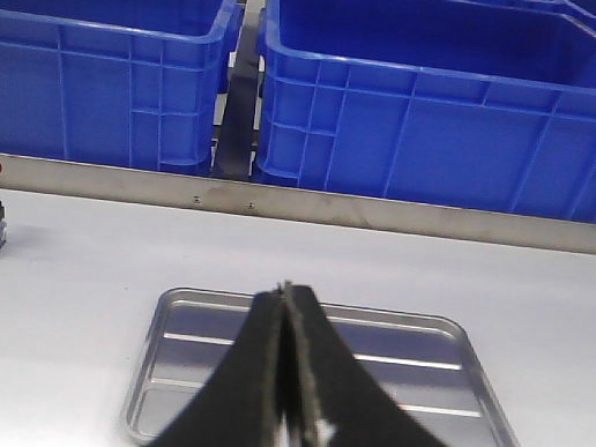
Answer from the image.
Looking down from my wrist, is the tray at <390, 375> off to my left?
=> No.
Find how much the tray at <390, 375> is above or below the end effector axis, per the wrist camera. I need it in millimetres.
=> 200 mm down.
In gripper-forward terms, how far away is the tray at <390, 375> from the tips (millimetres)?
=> 228 mm.
